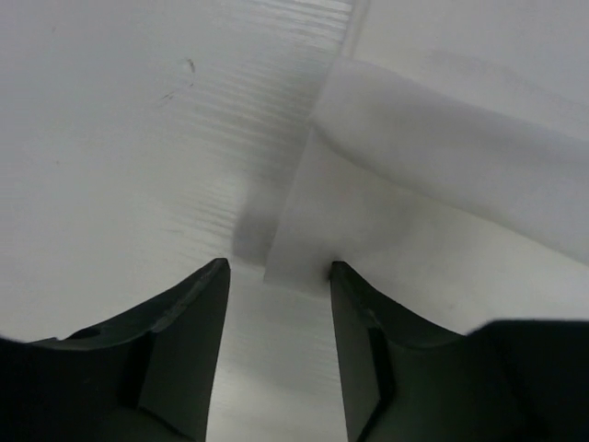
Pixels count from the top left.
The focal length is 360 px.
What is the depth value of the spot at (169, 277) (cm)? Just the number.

17.1

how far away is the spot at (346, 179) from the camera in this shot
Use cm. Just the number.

14.2

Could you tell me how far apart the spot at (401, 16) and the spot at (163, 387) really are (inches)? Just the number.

5.1

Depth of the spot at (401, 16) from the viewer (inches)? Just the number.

4.6

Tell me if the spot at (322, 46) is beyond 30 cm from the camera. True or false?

false

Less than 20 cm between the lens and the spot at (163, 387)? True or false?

true

